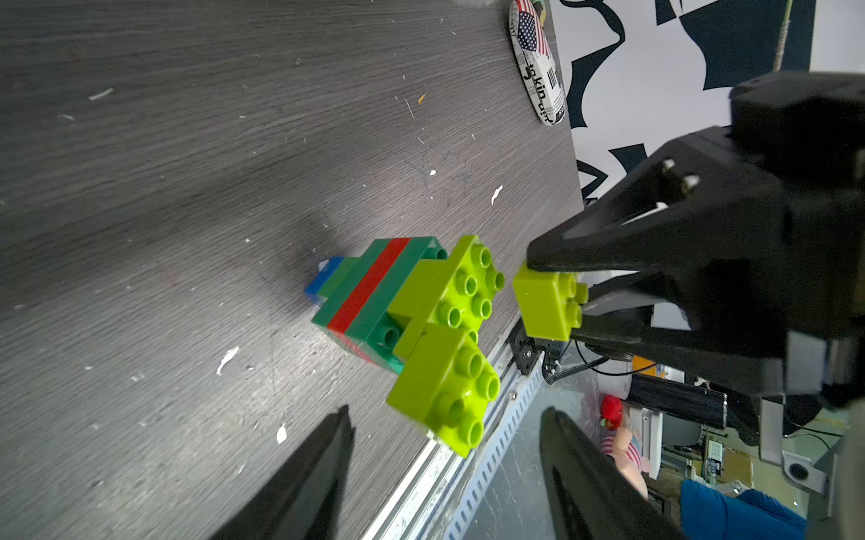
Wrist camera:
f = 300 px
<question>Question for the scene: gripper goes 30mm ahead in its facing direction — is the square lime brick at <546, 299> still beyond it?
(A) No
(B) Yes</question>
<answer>(B) Yes</answer>
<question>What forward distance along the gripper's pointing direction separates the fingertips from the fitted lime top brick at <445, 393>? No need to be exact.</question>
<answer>7mm</answer>
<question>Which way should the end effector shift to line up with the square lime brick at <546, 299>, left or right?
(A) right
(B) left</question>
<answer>(A) right</answer>
